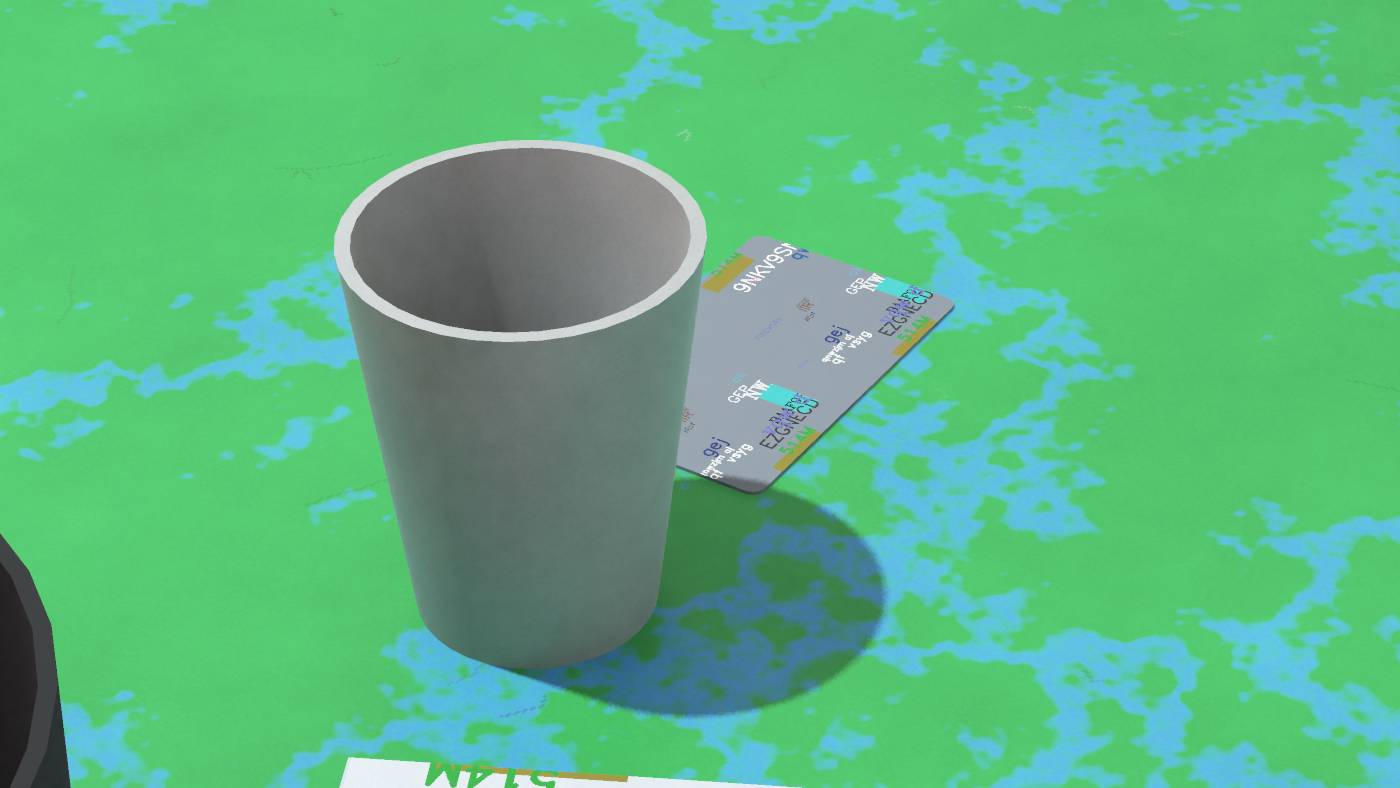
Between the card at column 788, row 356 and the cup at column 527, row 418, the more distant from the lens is the card.
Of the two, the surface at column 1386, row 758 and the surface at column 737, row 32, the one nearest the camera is the surface at column 1386, row 758.
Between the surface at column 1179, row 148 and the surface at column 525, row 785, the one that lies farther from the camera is the surface at column 1179, row 148.
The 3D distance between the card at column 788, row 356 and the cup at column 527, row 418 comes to 0.14 metres.
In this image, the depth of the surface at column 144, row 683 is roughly 0.67 metres.
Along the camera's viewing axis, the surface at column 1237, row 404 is 0.74 metres out.
